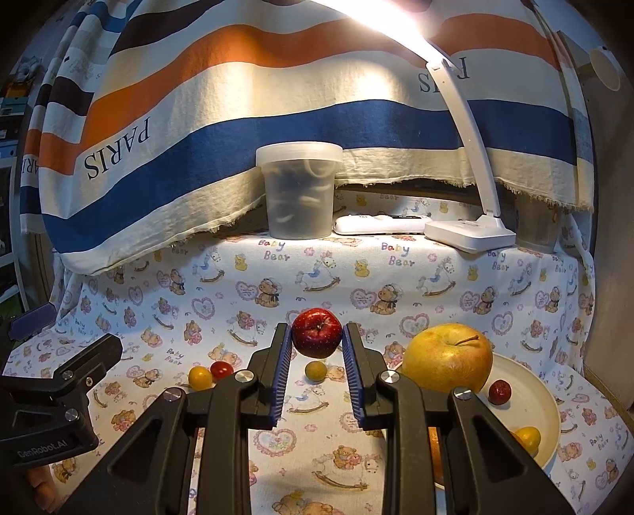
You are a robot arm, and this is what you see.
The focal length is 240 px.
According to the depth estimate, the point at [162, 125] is 209 mm from the camera.
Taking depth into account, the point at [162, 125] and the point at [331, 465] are 384 mm apart.
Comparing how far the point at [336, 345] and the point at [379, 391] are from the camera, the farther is the point at [336, 345].
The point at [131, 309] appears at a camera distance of 304 mm.
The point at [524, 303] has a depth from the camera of 237 mm.
